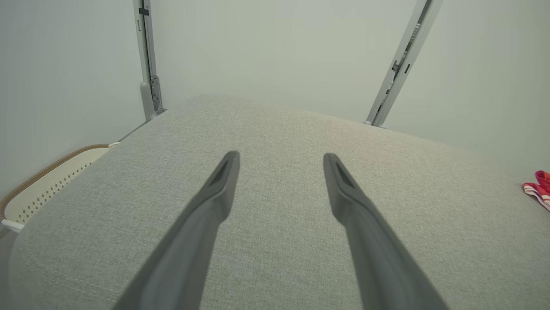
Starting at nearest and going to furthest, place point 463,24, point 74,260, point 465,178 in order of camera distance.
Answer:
point 74,260 < point 465,178 < point 463,24

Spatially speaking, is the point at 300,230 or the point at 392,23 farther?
the point at 392,23

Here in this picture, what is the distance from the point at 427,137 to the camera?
911 mm

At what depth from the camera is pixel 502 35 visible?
2.233 ft

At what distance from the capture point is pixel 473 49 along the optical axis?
72.1 cm

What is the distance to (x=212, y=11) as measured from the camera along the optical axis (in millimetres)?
780

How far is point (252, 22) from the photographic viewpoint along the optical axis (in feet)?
2.576

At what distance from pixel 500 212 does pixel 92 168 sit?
640 millimetres

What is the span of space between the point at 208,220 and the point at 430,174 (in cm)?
43.8

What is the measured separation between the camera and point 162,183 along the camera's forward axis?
0.273 metres

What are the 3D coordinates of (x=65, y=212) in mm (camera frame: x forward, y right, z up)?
(226, -238, -73)

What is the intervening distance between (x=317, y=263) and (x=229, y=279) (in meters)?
0.094

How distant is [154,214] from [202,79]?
0.801 meters

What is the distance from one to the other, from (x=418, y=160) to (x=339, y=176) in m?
0.417

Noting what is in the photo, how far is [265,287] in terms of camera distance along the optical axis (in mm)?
205

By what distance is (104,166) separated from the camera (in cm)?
29.1

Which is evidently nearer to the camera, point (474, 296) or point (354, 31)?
point (474, 296)

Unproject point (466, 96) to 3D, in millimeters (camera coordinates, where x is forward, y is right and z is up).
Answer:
(803, 761, 206)

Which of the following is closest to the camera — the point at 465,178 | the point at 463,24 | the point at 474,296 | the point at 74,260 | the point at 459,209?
the point at 74,260

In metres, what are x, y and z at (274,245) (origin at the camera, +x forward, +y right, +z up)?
(0.233, -0.001, -0.109)

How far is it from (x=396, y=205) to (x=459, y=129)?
85.7 centimetres

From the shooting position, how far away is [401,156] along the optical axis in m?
0.417

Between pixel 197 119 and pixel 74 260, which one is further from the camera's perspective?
pixel 197 119
